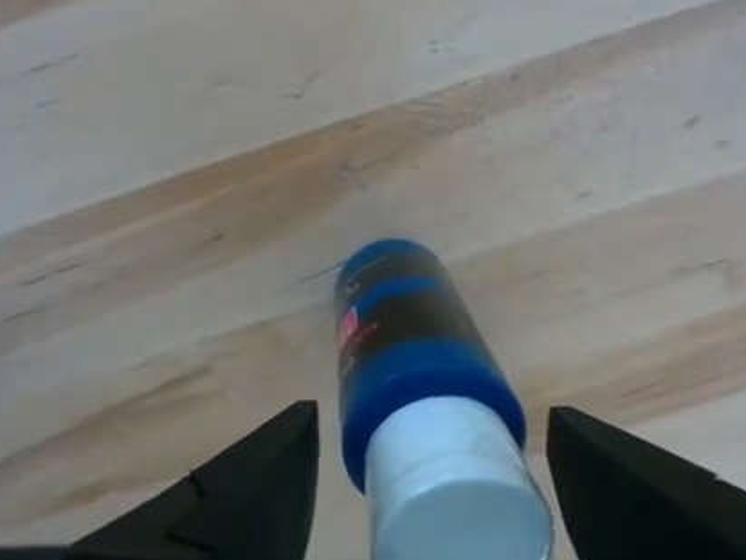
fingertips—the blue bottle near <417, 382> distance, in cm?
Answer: 1.4 centimeters
